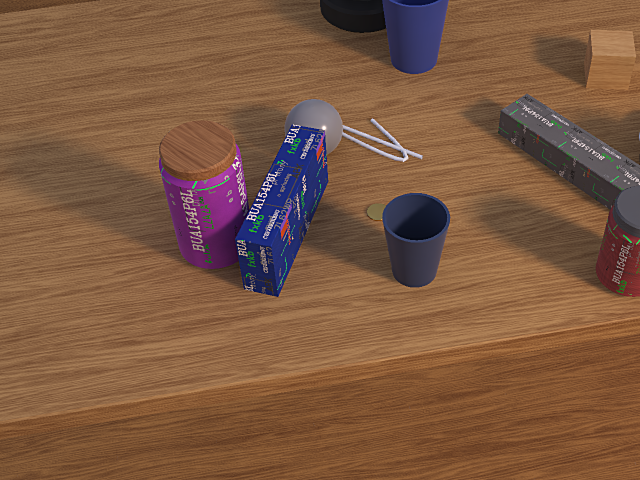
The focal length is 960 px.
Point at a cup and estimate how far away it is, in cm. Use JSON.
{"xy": [415, 224], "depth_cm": 99.1}
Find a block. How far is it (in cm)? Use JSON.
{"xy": [609, 59], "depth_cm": 114.8}
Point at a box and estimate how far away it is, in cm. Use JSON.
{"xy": [568, 150], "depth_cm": 106.0}
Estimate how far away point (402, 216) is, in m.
0.98
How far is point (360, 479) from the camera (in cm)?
161.2
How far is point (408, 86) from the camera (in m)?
1.21
